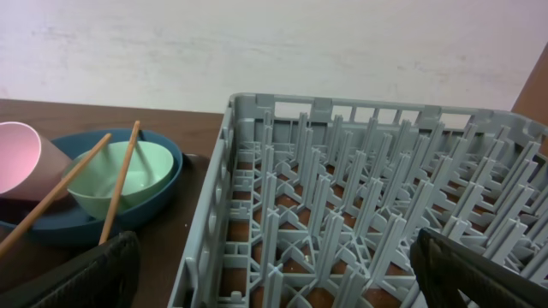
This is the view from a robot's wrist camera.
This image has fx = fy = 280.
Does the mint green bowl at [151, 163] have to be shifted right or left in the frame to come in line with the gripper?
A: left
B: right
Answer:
B
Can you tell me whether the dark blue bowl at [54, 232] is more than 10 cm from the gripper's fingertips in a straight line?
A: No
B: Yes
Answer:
B
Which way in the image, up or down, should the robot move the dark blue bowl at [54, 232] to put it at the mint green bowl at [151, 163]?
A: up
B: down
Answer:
A
